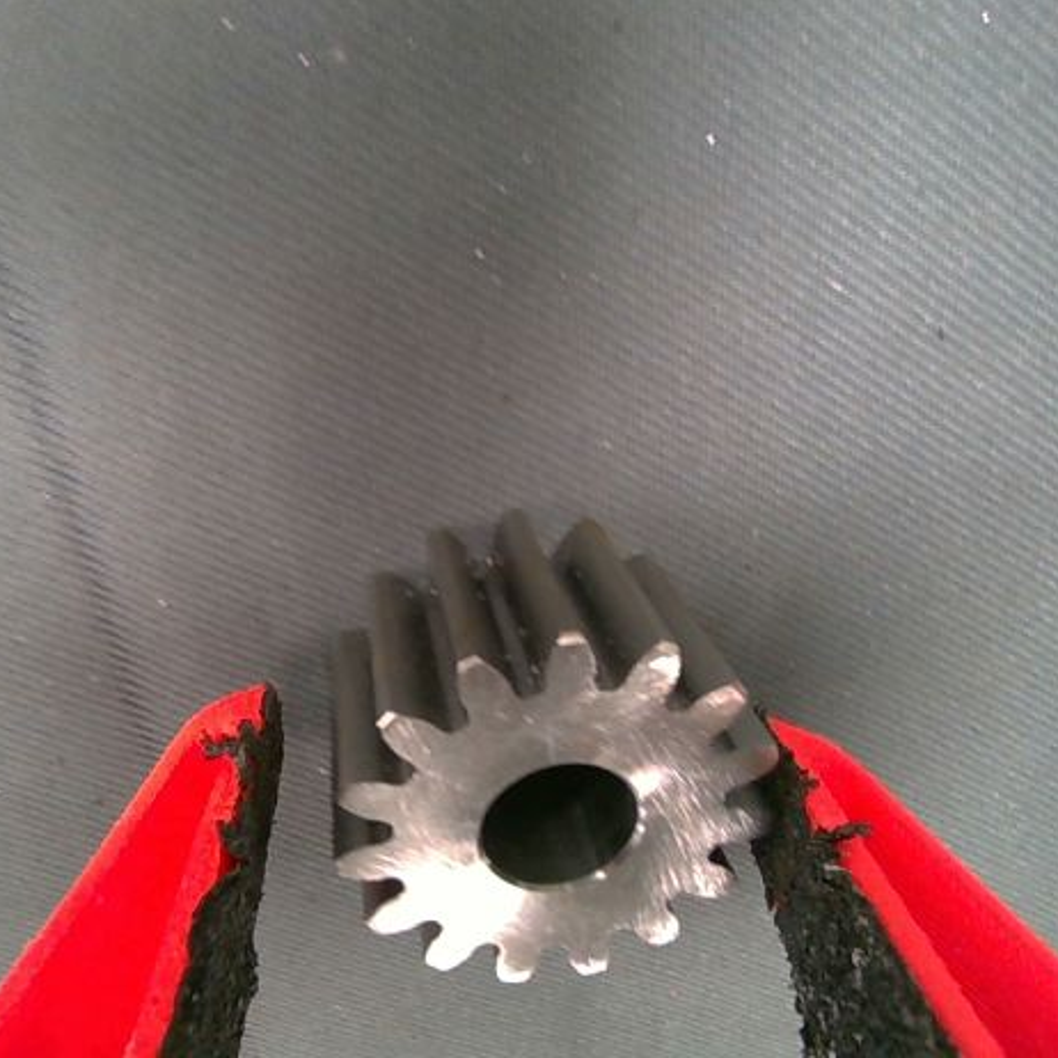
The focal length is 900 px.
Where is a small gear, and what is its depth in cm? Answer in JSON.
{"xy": [553, 811], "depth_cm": 8.8}
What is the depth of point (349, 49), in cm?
7.7
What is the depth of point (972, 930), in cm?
6.4
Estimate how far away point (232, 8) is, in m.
0.074
